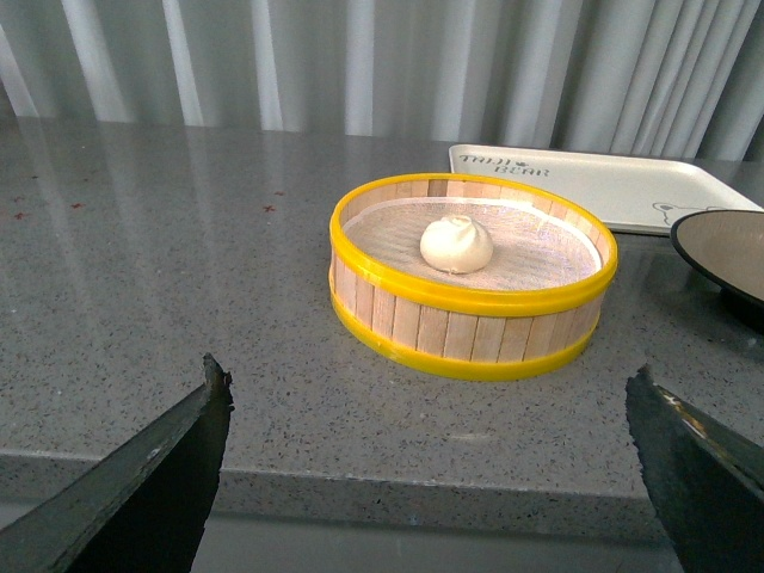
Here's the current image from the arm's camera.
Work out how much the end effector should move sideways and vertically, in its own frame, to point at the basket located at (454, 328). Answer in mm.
36 to the right, 96 down

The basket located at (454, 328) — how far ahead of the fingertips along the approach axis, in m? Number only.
0.17

